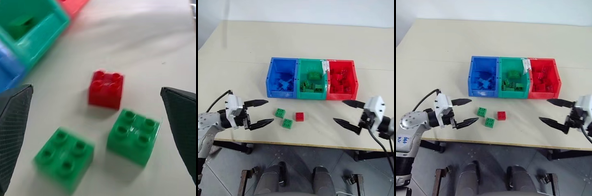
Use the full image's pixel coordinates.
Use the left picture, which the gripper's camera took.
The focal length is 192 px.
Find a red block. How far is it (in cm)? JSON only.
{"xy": [106, 88], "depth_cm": 18.7}
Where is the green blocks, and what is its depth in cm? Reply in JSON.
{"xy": [64, 157], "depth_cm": 13.2}
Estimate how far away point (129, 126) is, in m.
0.152
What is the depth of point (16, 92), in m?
0.085
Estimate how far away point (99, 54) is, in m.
0.260
